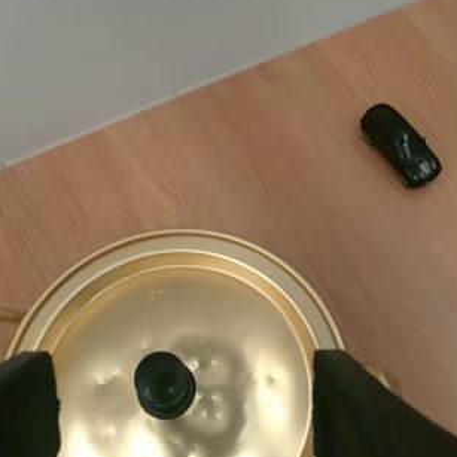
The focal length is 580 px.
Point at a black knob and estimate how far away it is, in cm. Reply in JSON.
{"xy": [164, 381], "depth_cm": 25.2}
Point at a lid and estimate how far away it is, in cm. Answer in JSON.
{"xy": [183, 337], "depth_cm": 28.6}
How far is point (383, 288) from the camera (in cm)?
37.1
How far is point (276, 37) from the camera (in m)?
0.444
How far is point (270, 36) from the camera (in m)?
0.438
